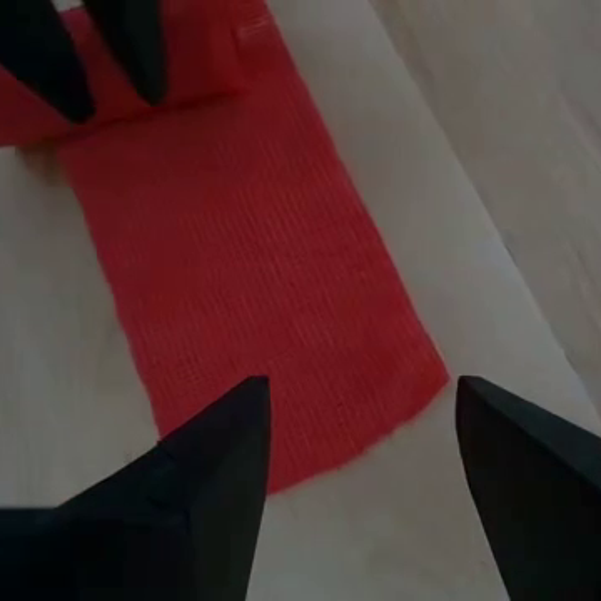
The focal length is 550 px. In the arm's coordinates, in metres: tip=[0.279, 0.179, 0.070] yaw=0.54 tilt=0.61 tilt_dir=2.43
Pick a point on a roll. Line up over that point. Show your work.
Roll: at (101, 95)
Going straight down, the gripper lands at: (395, 406)
Offset right in the picture ≈ -0.098 m
Offset up in the picture ≈ 0.107 m
Picture right, in the arm's axes = (cos(yaw), sin(yaw)) = (cos(0.54), sin(0.54)) = (0.858, 0.514)
Picture up, in the arm's axes = (-sin(yaw), cos(yaw)) = (-0.514, 0.858)
Move = offset right * picture right + offset up * picture up = -0.098 * (0.858, 0.514) + 0.107 * (-0.514, 0.858) = (-0.139, 0.041) m
New position = tip + move = (0.279, 0.179) + (-0.139, 0.041) = (0.140, 0.220) m
Distance to move = sqrt((-0.139)^2 + 0.041^2) = 0.145 m
Lined up before the move (within 0.02 m)? 0.145 >= 0.02, so no
